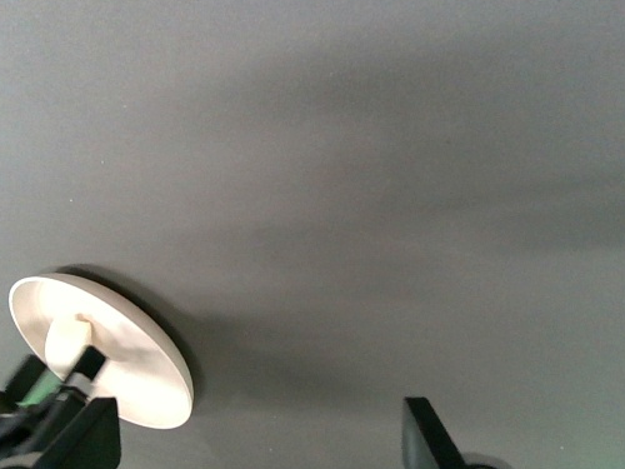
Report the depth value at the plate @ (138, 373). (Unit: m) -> roughly 0.459 m
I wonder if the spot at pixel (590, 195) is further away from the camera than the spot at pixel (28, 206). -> no
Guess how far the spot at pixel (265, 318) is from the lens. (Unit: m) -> roughly 0.349 m
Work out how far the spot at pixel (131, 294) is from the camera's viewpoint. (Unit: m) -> roughly 0.393 m
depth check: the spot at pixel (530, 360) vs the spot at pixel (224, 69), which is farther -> the spot at pixel (530, 360)
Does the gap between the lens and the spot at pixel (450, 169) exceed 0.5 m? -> no
